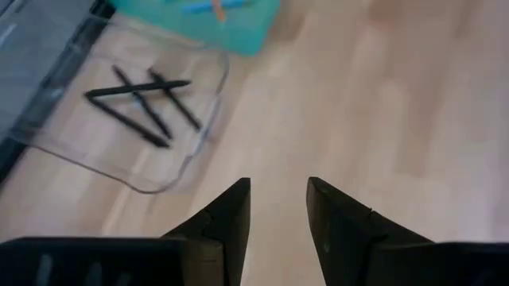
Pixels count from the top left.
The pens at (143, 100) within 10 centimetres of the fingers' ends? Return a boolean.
False
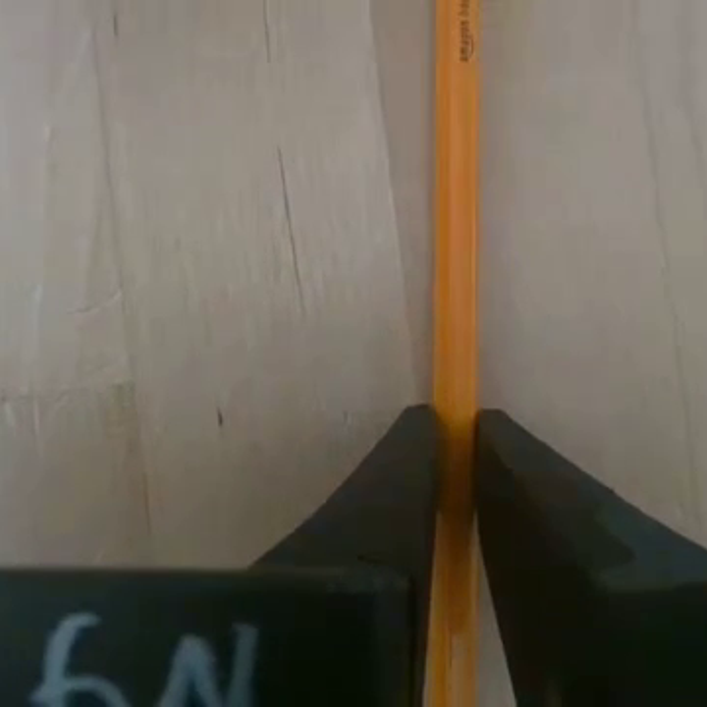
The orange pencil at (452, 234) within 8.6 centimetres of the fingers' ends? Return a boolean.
True
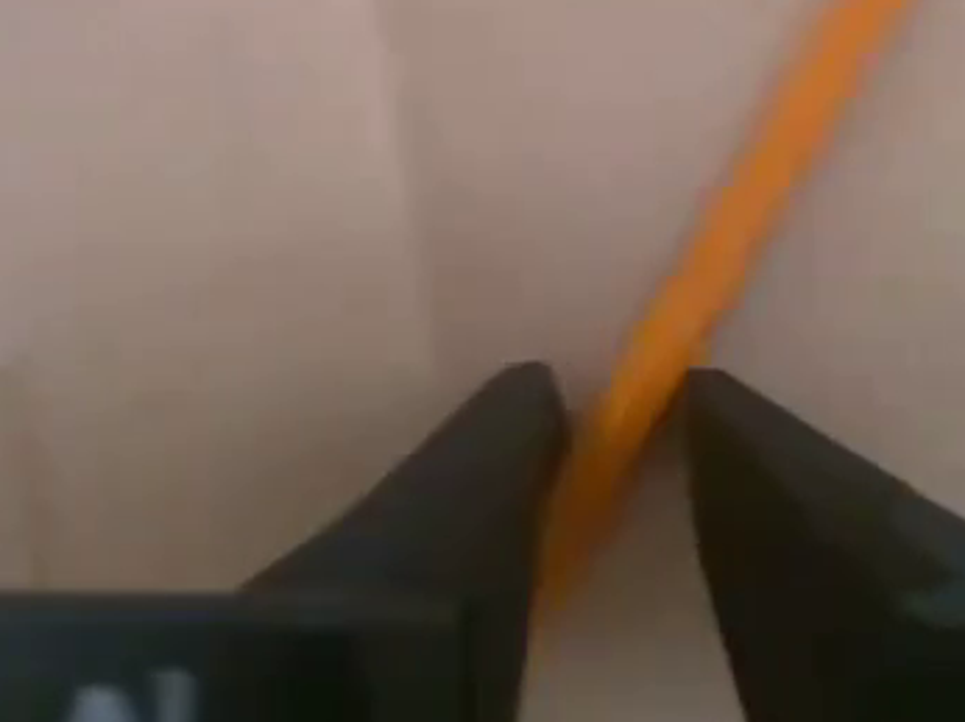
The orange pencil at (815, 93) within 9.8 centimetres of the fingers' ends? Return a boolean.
True
